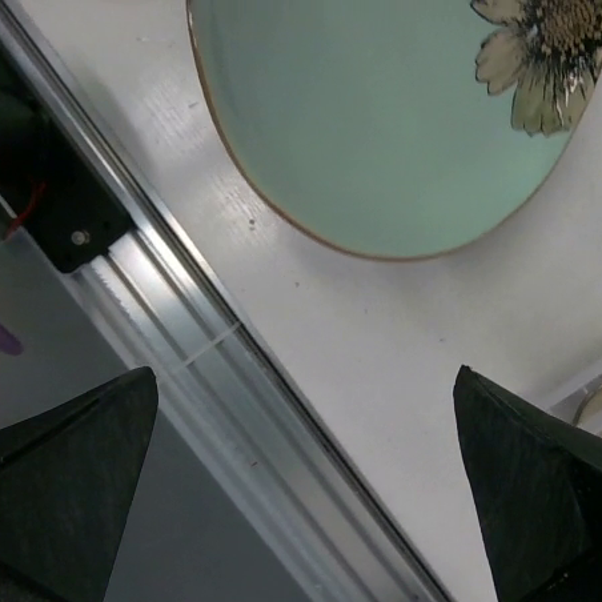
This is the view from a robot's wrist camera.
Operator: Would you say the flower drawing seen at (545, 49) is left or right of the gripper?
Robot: right
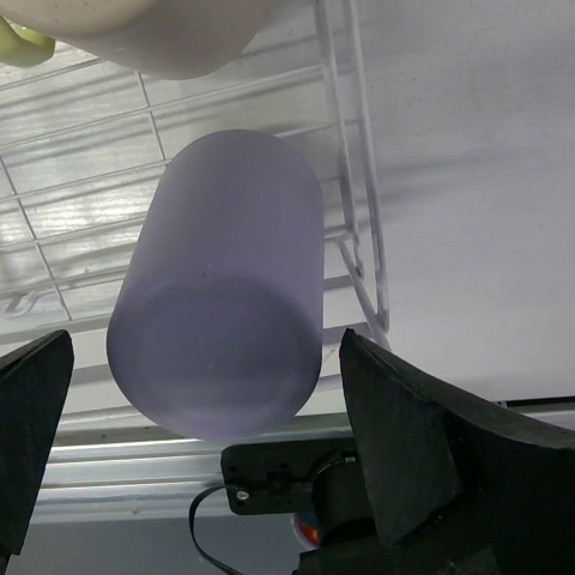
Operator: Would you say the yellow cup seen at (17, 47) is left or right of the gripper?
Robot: left
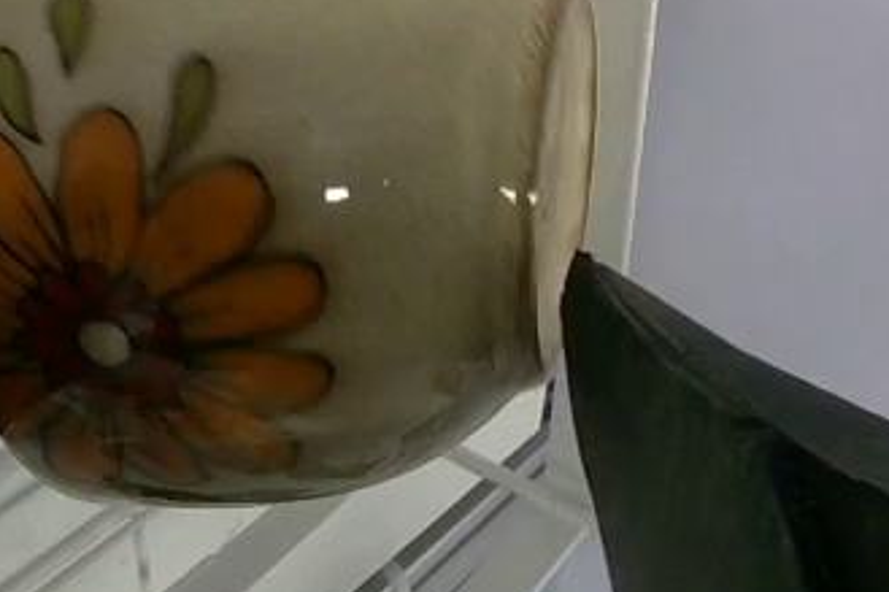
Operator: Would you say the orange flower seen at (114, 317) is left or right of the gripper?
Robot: left
